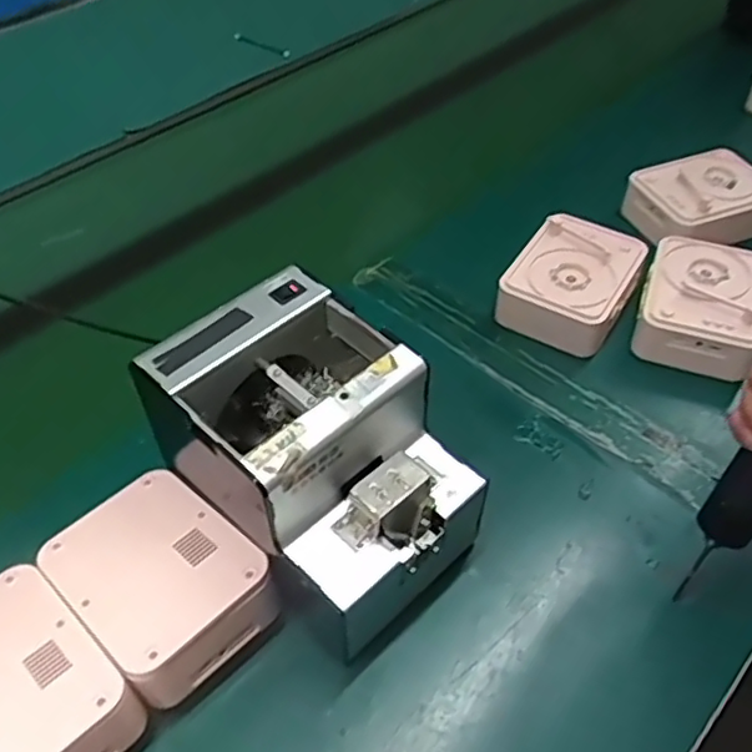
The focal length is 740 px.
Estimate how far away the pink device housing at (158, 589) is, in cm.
46.0
